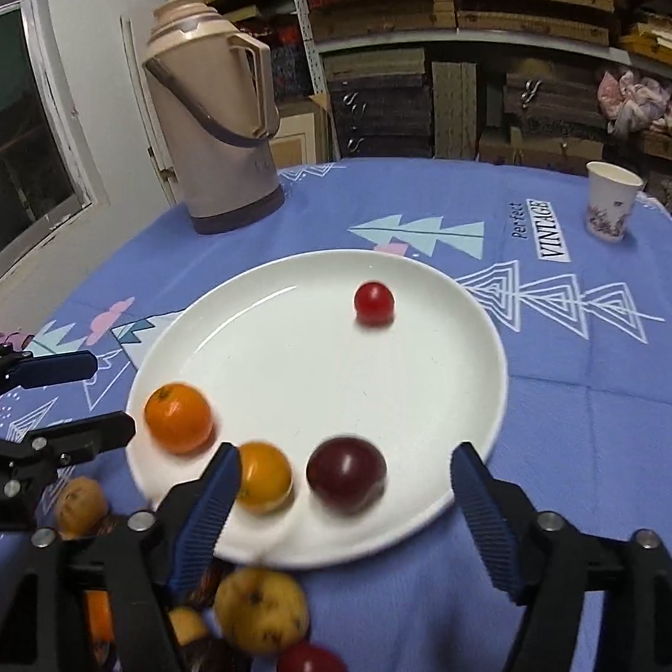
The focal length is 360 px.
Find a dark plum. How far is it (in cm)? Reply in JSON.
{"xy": [347, 473], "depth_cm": 16.4}
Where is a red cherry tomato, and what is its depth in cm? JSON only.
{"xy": [374, 302], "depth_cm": 27.0}
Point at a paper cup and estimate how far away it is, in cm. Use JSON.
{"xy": [612, 201], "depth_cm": 30.1}
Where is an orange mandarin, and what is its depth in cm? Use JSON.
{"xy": [178, 416], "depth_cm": 20.4}
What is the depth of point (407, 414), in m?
0.22
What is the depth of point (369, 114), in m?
1.17
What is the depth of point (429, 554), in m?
0.17
